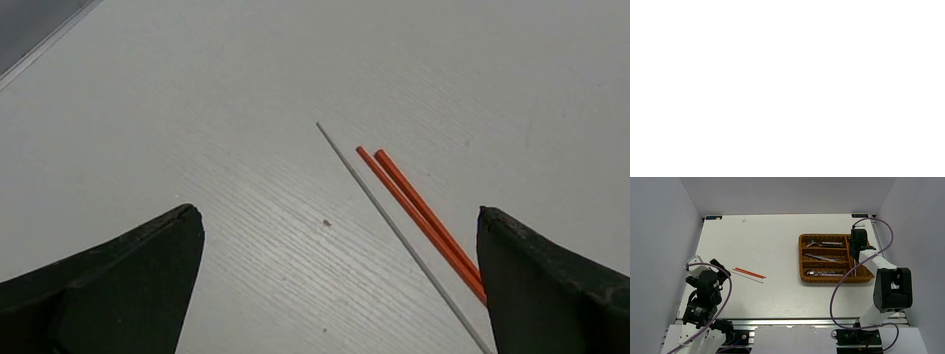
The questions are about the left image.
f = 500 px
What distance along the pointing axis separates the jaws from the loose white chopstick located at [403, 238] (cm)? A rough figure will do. 12 cm
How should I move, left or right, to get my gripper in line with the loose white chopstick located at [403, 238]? Right
